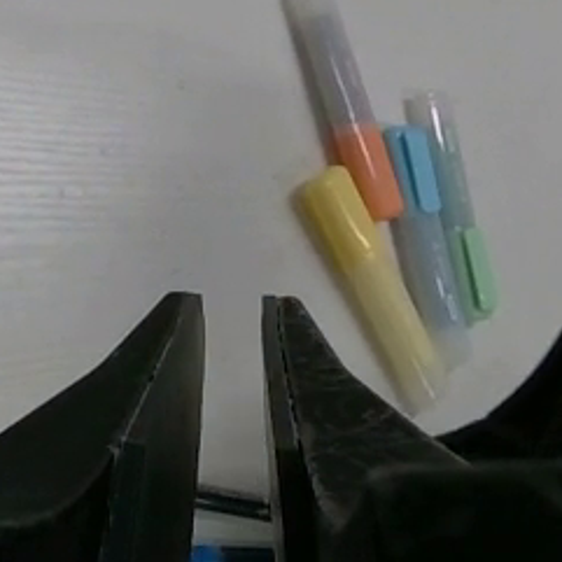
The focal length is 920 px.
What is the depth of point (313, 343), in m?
0.12
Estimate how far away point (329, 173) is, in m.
0.39
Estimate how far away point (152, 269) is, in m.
0.34
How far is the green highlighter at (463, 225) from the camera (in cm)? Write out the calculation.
Physical size ≈ 11.5 cm
Edges: (423, 94), (491, 312)
Size in pixels = sqrt((491 - 423)^2 + (312 - 94)^2) = 228 px
Depth = focal length * physical size / size in pixels = 920 * 11.5 / 228 = 46.4 cm
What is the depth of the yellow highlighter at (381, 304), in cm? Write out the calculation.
Physical size ≈ 11.5 cm
Edges: (317, 176), (430, 401)
Size in pixels = sqrt((430 - 317)^2 + (401 - 176)^2) = 252 px
Depth = focal length * physical size / size in pixels = 920 * 11.5 / 252 = 42.0 cm
